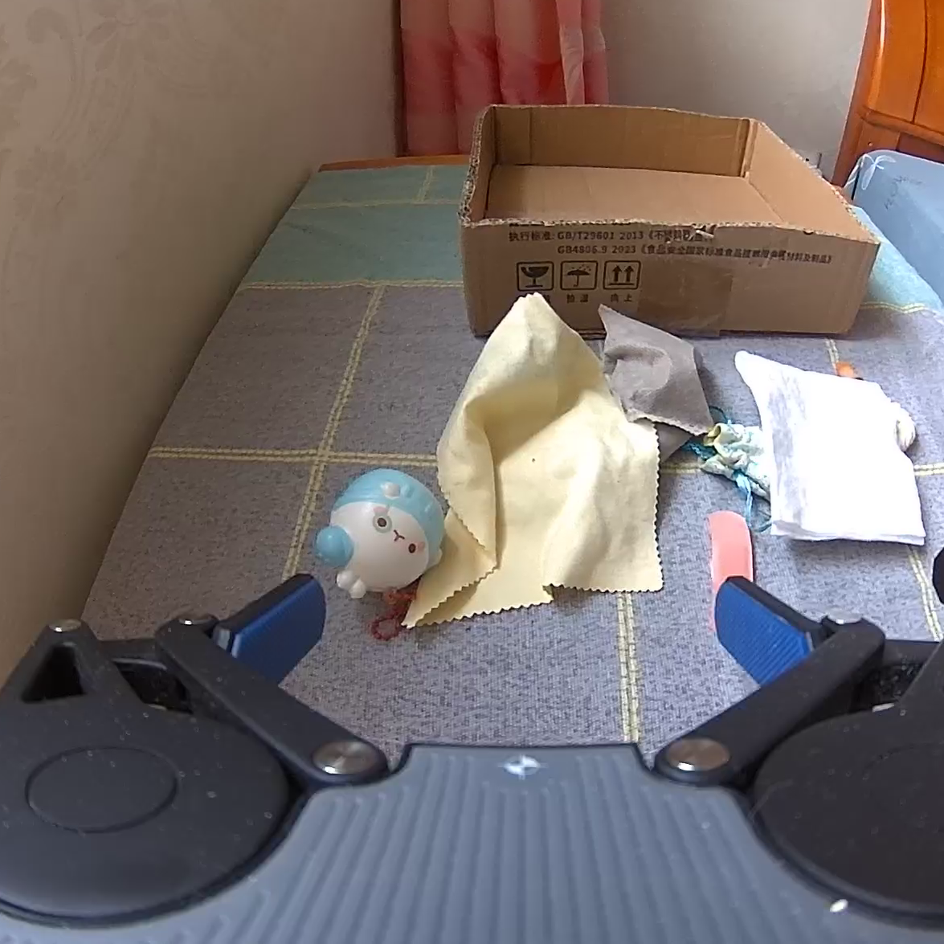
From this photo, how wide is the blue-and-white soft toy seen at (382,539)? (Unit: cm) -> 4.8 cm
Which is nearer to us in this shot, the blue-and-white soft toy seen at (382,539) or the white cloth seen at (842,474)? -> the blue-and-white soft toy
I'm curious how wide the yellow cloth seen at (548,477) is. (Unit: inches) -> 3.9 in
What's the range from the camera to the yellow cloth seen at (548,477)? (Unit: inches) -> 10.5 in
